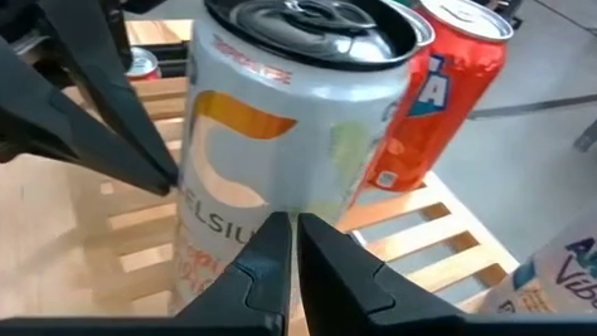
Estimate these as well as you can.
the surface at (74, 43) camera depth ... 5 in
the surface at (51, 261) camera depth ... 14 in
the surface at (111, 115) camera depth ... 6 in
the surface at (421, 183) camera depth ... 12 in
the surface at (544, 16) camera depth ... 164 in
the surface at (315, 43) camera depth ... 3 in
